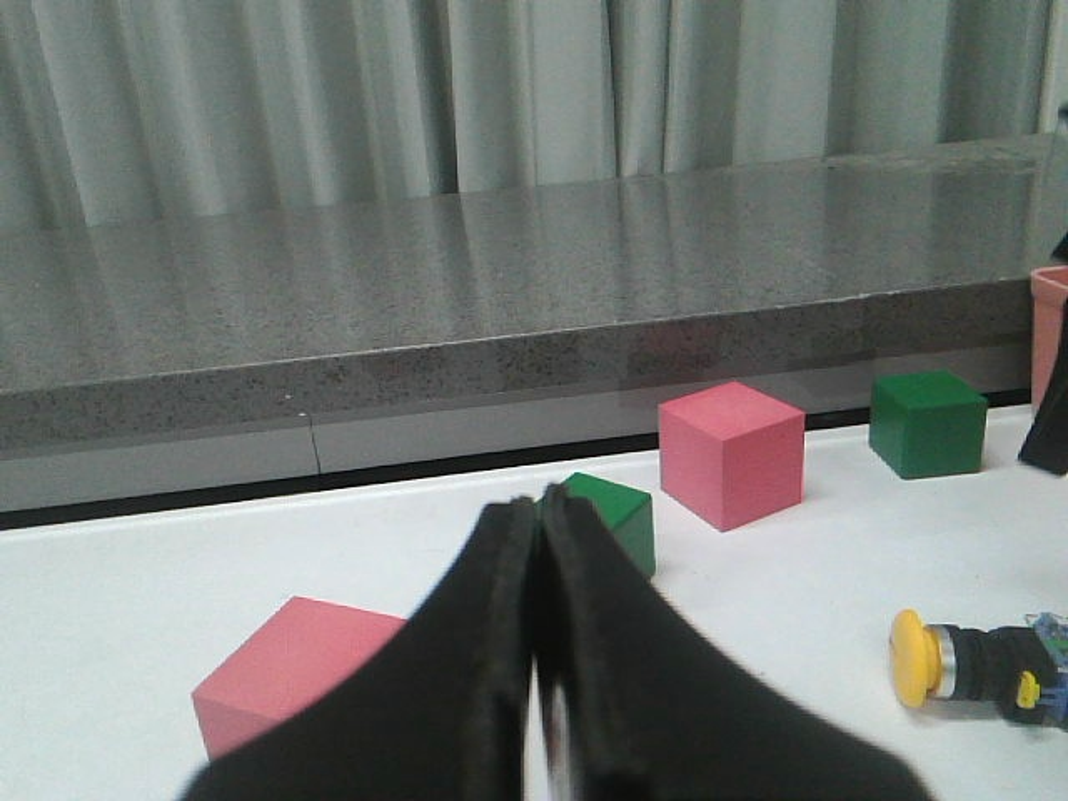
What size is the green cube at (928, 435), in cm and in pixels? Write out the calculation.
Physical span ≈ 6.6 cm
Edge pixels: (928, 372), (928, 476)
Span in the image = 476 - 372 = 104 px
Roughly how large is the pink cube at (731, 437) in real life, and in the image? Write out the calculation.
Physical span ≈ 9.2 cm
Edge pixels: (731, 382), (731, 528)
Span in the image = 528 - 382 = 146 px
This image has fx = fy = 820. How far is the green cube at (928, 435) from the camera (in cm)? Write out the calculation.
Depth = focal length * physical span / span in the image = 820 * 6.6 / 104 = 52.0 cm
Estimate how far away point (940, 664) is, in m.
0.330
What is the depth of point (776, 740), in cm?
6.2
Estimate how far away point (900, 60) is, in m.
1.163
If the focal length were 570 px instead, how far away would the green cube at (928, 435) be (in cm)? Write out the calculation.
Depth = focal length * physical span / span in the image = 570 * 6.6 / 104 = 36.2 cm
